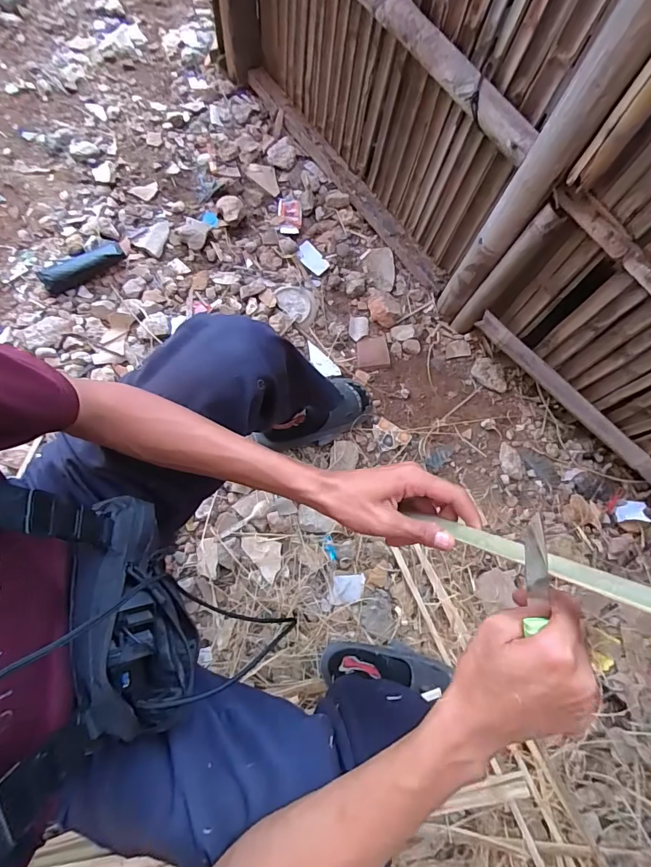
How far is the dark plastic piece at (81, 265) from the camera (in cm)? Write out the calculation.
Edges: (44, 285), (122, 250)
Real size ≈ 22.1 cm
Size in the image = sqrt((122 - 44)^2 + (285 - 250)^2) = 85 px
Focal length ≈ 430 px
Distance from the camera = focal length * real size / size in the image = 430 * 22.1 / 85 = 111.8 cm
